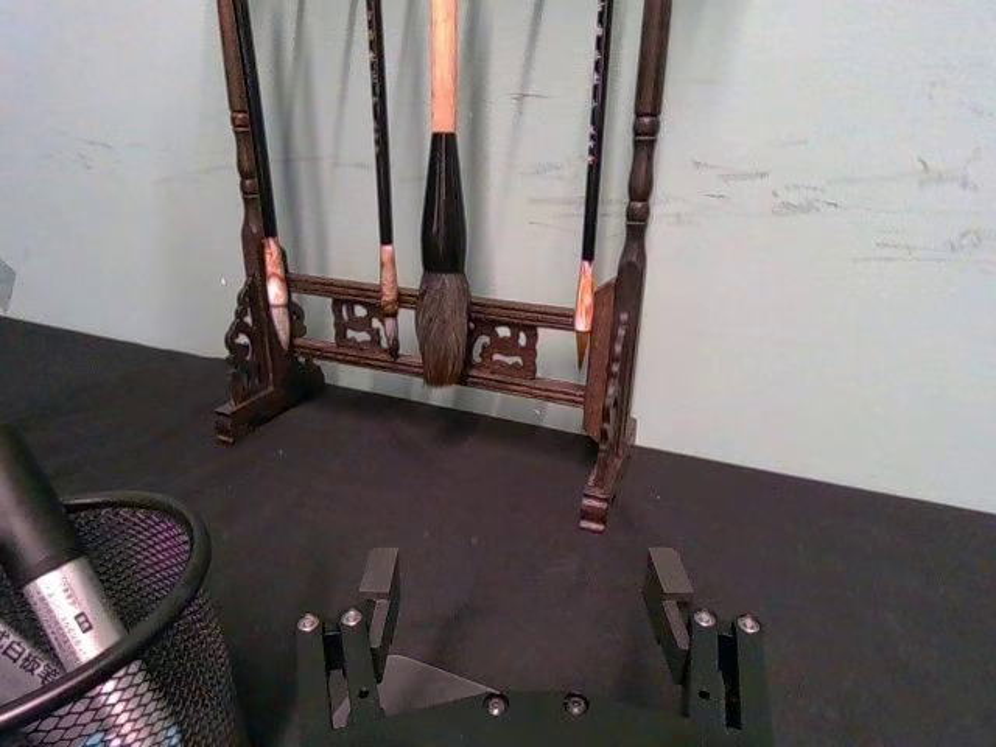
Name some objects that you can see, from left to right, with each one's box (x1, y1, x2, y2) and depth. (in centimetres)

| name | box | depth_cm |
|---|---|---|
| black mesh pen holder | [0, 492, 247, 747] | 15.1 |
| black marker | [0, 425, 181, 747] | 17.3 |
| wooden brush stand | [216, 0, 671, 532] | 43.6 |
| calligraphy brush | [235, 0, 291, 350] | 39.5 |
| calligraphy brush | [416, 0, 470, 386] | 33.8 |

